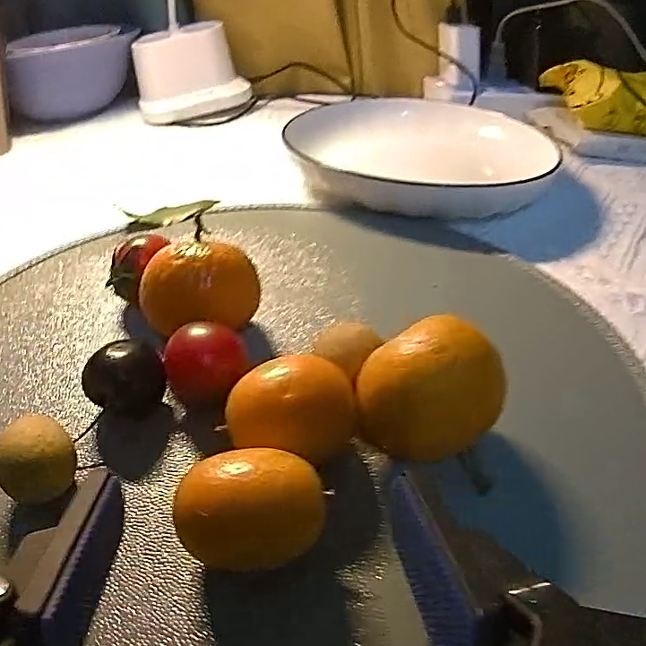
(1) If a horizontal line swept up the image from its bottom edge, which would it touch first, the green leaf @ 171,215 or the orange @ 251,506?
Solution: the orange
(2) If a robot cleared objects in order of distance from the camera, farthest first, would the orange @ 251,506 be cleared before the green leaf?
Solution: no
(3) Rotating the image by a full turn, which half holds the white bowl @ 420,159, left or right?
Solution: right
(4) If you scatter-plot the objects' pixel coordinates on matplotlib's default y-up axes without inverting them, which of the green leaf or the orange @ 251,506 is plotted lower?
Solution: the green leaf
